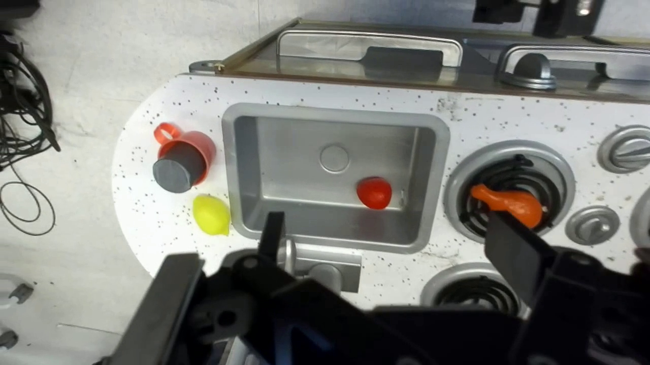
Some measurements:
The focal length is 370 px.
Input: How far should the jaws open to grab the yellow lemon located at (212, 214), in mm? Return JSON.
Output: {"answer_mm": 44}
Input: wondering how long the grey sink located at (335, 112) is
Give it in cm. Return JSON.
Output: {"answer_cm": 25.1}
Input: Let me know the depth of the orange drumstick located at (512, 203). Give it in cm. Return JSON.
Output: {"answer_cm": 37.0}
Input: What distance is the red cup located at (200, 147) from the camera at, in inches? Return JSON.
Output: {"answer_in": 16.5}
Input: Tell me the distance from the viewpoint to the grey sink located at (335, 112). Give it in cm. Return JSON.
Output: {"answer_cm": 39.3}
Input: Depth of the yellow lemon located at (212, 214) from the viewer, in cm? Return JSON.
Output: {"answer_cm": 45.6}
